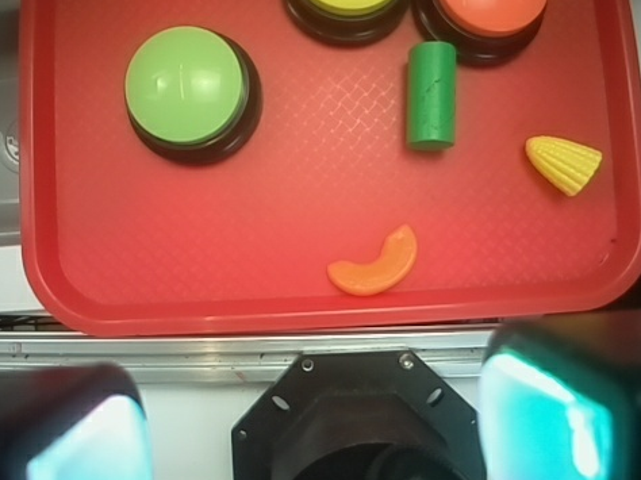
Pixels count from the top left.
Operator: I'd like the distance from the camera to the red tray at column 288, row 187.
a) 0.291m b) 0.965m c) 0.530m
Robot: a) 0.291m
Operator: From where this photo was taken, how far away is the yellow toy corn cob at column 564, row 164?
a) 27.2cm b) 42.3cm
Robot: a) 27.2cm
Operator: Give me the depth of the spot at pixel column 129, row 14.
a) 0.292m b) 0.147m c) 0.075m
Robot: a) 0.292m
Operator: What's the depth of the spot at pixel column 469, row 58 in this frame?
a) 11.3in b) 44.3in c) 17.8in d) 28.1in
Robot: a) 11.3in
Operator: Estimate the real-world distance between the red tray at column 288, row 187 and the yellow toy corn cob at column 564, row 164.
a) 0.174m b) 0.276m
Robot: a) 0.174m
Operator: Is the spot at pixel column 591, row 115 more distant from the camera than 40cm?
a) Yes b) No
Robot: b) No
